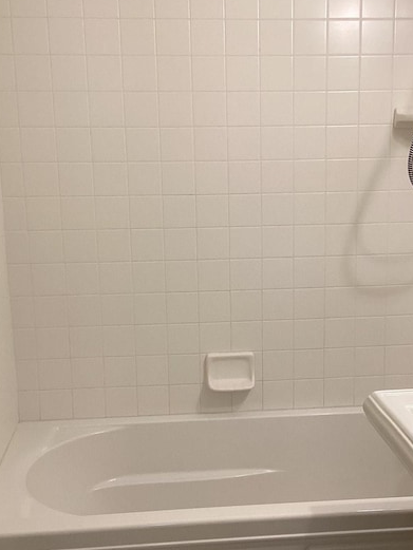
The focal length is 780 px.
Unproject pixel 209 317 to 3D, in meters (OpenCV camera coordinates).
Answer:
(0.01, 0.15, 2.75)

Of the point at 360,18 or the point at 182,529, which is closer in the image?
the point at 182,529

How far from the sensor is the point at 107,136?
261 centimetres

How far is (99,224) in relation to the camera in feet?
8.75

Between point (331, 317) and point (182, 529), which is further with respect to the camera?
point (331, 317)

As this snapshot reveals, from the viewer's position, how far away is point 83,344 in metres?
2.75

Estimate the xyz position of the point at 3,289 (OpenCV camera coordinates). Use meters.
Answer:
(-0.67, 0.05, 2.61)

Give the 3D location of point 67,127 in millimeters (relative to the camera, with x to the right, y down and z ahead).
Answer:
(-457, -486, 2606)

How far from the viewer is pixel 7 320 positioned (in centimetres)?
266

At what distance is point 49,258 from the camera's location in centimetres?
268

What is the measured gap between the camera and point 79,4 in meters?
2.54

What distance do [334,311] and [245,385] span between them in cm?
42

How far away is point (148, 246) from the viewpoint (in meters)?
2.68

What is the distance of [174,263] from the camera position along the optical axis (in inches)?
106

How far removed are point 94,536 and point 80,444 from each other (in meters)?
0.71

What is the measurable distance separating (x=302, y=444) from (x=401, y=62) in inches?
54.7

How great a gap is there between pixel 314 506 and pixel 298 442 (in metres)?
0.76

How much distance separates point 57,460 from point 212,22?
154cm

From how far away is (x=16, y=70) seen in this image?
2566 mm

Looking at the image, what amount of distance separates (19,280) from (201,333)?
2.13 feet

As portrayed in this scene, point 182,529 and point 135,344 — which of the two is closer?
point 182,529
